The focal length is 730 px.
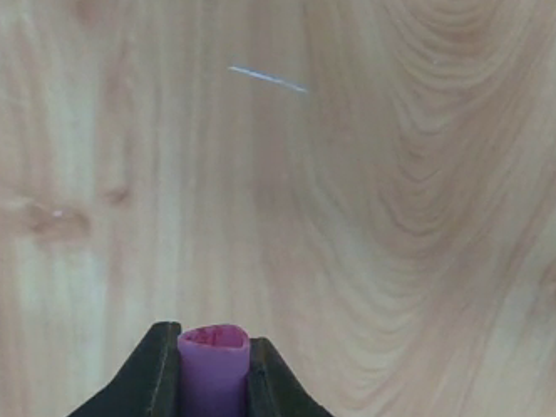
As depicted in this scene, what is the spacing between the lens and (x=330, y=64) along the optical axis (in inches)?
7.82

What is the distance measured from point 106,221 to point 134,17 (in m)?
0.070

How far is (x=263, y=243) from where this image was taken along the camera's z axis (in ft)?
0.747

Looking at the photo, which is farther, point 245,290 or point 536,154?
point 245,290

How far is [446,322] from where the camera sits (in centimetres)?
22.2

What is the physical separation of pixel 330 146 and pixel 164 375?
0.368 feet

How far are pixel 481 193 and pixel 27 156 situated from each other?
14.5 cm

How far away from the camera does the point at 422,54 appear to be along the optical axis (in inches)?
7.53

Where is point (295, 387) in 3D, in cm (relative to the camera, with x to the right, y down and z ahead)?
(0.2, 2.7, 10.8)

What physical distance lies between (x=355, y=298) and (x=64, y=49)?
118 millimetres

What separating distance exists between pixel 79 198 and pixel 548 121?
0.476ft

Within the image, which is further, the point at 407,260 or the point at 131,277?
the point at 131,277

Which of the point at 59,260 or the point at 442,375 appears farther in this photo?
the point at 59,260

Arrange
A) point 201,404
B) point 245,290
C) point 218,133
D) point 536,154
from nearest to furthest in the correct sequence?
point 201,404, point 536,154, point 218,133, point 245,290

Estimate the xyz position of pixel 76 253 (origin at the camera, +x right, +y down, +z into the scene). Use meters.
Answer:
(-0.072, 0.016, 0.251)

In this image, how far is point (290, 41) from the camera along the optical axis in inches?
7.84

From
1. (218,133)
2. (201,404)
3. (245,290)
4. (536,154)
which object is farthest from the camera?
(245,290)

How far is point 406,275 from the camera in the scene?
0.219m

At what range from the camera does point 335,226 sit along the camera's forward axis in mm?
218

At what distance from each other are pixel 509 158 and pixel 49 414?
208mm

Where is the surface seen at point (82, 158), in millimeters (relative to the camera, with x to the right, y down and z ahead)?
(-64, -16, 233)

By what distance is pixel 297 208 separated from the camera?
8.64 inches

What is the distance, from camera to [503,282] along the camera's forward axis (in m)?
0.211
